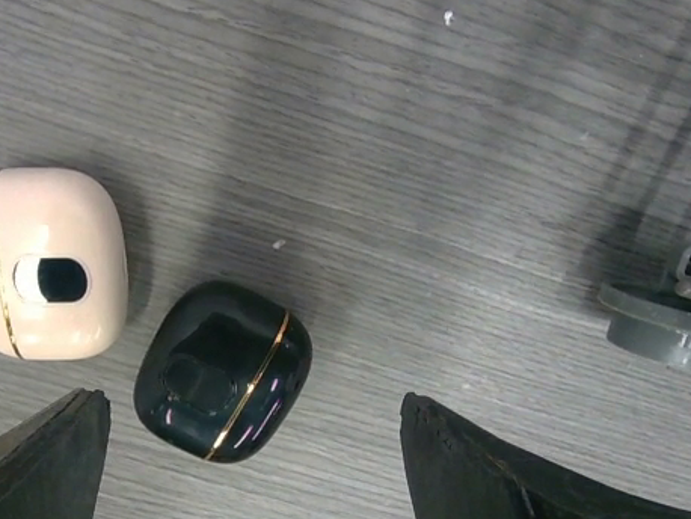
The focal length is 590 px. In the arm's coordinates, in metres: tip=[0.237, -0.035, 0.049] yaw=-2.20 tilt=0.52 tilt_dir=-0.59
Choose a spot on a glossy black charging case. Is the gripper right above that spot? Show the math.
Glossy black charging case: at (227, 361)
Going straight down, the gripper lands at: (255, 382)
Error right in the image ≈ -0.008 m
Error up in the image ≈ 0.006 m
Image right, in the arm's axes = (cos(yaw), sin(yaw)) = (cos(-2.20), sin(-2.20)) = (-0.589, -0.808)
Image up, in the arm's axes = (-sin(yaw), cos(yaw)) = (0.808, -0.589)
Move = error right × image right + error up × image up = -0.008 × (-0.589, -0.808) + 0.006 × (0.808, -0.589) = (0.010, 0.003) m
New position = tip + move = (0.237, -0.035) + (0.010, 0.003) = (0.247, -0.032) m
Distance to move = √(0.010² + 0.003²) = 0.010 m
Lined up (within 0.02 m)? 0.010 < 0.02, so yes
